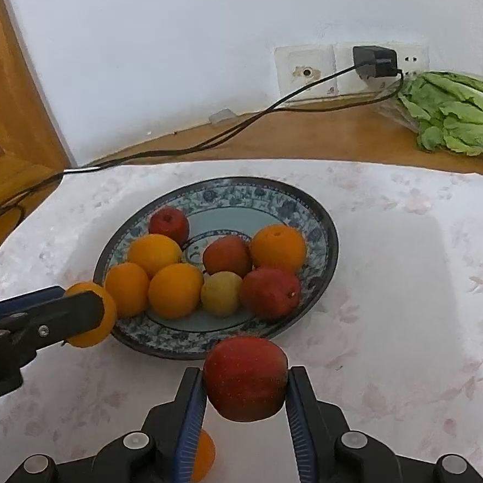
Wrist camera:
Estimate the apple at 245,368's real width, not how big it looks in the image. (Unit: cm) I'd put it at 2.8 centimeters.
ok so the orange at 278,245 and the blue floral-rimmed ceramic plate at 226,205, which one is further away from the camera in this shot My answer is the blue floral-rimmed ceramic plate.
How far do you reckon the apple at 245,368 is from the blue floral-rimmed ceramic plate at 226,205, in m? About 0.196 meters.
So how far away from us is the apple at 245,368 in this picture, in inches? Estimated at 4.3 inches.
